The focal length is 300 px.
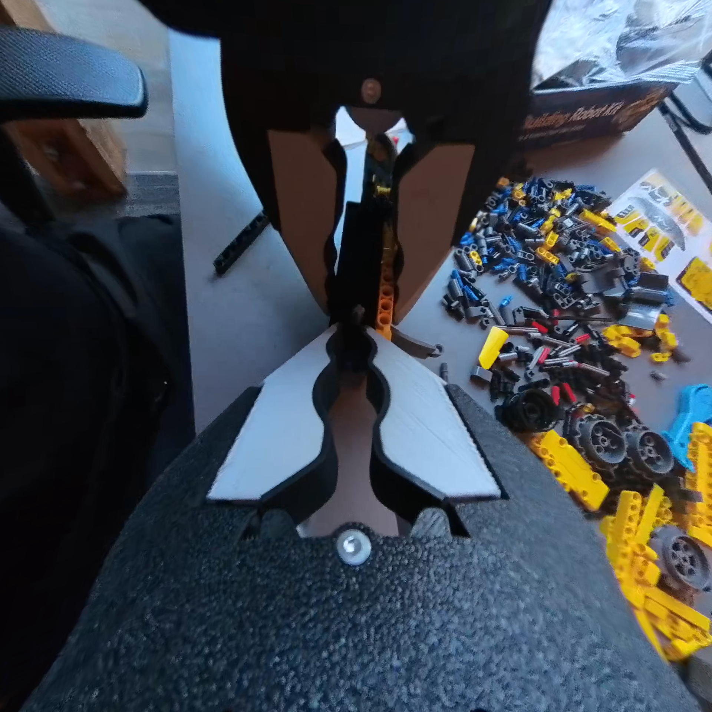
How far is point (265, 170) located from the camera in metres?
0.11

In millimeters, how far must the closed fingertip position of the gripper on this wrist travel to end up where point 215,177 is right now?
194

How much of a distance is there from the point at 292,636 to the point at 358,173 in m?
0.30

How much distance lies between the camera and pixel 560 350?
0.25 meters

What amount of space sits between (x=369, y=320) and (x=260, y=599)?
12.7cm

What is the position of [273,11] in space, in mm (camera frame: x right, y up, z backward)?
(-22, 91, -79)

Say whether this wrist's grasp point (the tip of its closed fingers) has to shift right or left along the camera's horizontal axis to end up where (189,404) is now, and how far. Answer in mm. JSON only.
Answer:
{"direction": "left", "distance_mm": 153}

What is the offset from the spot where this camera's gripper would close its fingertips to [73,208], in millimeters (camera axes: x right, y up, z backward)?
(-878, 443, -775)

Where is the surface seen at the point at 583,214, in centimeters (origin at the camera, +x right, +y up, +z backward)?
(22.6, 14.0, -29.6)

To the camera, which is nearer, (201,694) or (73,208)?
(201,694)

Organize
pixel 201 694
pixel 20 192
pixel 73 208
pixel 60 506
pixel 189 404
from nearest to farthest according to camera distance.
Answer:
pixel 201 694 → pixel 60 506 → pixel 189 404 → pixel 20 192 → pixel 73 208

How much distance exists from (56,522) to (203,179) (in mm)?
261

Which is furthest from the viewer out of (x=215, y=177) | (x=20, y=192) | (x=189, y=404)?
(x=20, y=192)

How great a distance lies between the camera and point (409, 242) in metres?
0.13

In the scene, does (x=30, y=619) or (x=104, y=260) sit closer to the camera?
(x=30, y=619)

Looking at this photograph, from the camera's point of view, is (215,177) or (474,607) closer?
(474,607)

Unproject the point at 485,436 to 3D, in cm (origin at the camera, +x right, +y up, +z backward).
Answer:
(3.4, -2.1, -7.8)

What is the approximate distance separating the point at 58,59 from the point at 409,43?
1.270 feet

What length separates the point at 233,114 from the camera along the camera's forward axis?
101 millimetres

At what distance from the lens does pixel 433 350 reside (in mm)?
179

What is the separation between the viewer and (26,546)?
17.9 centimetres

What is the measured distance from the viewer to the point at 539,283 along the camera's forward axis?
0.26 m

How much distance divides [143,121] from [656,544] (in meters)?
1.60

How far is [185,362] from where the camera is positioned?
278mm

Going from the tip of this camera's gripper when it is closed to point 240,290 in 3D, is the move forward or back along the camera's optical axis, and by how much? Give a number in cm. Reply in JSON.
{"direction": "forward", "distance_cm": 6.4}

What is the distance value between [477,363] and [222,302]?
19.6 centimetres

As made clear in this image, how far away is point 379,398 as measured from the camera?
0.10m
